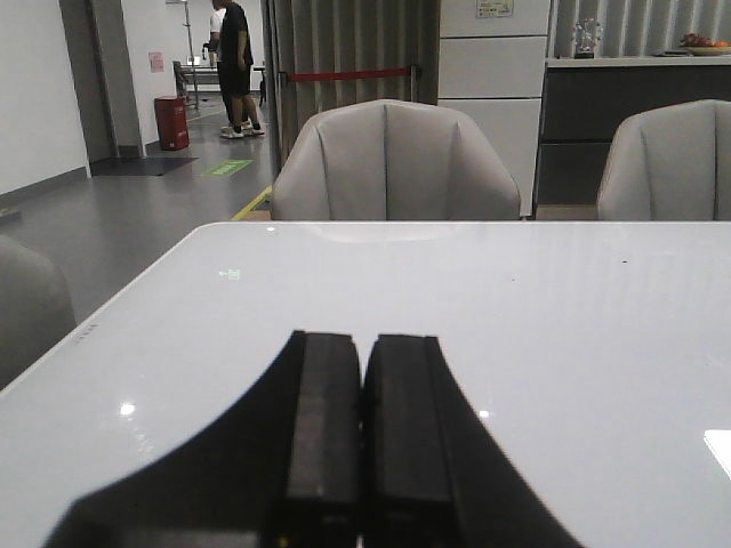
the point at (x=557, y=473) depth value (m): 0.371
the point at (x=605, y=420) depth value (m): 0.422
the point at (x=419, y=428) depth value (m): 0.085
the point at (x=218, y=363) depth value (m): 0.519
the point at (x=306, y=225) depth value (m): 0.924
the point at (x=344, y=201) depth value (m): 1.158
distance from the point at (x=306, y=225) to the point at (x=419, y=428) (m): 0.849
